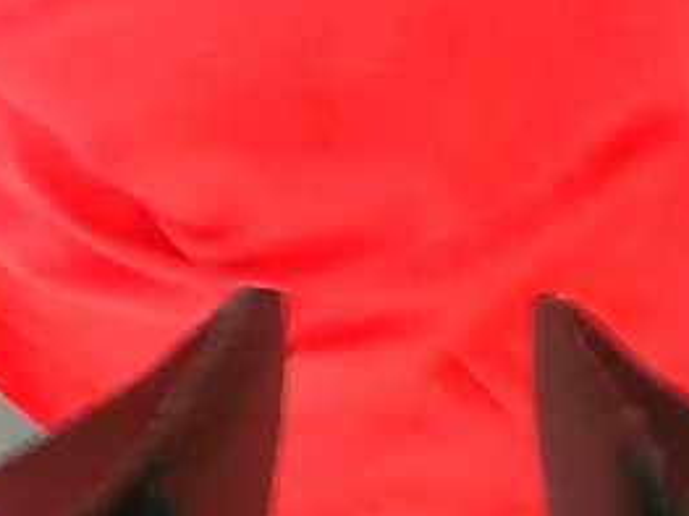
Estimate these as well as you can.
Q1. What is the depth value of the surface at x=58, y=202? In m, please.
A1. 0.318 metres from the camera.

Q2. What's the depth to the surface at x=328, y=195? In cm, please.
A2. It's about 27.4 centimetres away.

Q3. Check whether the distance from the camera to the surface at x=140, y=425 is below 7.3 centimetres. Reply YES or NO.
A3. NO

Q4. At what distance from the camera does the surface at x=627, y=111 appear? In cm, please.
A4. About 24.1 centimetres.

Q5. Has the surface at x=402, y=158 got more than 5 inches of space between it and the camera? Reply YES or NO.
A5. YES

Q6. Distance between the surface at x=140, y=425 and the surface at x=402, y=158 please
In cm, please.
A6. My estimate is 17.6 centimetres.

